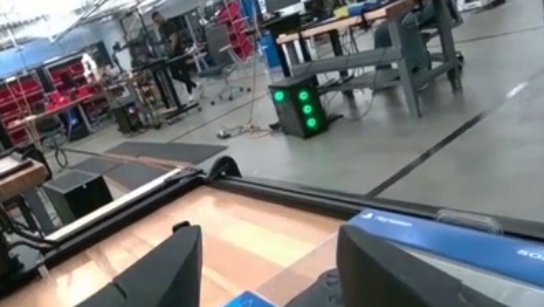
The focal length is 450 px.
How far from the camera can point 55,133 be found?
5.263 meters

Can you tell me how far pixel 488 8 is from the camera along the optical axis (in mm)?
5455

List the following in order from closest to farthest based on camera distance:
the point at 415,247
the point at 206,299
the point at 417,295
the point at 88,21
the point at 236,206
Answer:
the point at 417,295
the point at 415,247
the point at 206,299
the point at 236,206
the point at 88,21

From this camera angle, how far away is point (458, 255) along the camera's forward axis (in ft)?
0.914

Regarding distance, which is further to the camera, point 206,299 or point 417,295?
point 206,299

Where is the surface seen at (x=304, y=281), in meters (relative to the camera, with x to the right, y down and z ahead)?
(0.026, 0.104, 0.355)

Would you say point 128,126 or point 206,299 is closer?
point 206,299

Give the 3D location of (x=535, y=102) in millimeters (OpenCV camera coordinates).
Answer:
(1674, -324, 2990)

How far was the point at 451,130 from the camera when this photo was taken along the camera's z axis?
2.989 metres

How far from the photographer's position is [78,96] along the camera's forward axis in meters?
5.308

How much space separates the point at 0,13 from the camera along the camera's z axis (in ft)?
15.476

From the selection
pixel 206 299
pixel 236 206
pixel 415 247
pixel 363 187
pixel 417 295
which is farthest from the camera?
pixel 363 187

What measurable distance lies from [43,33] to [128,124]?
1450 millimetres

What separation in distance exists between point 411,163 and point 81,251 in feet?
7.547

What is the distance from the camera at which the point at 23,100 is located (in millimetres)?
5000

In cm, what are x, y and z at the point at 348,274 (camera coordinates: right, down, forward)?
(1.7, 2.7, 9.7)

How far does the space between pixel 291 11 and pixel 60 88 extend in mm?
3053

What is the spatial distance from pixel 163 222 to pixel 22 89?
5.140m

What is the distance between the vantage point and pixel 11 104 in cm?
492.6

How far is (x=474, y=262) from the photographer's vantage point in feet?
0.876

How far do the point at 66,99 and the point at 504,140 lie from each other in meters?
4.714

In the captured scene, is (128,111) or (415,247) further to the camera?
(128,111)

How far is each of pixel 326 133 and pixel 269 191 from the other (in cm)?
318.0
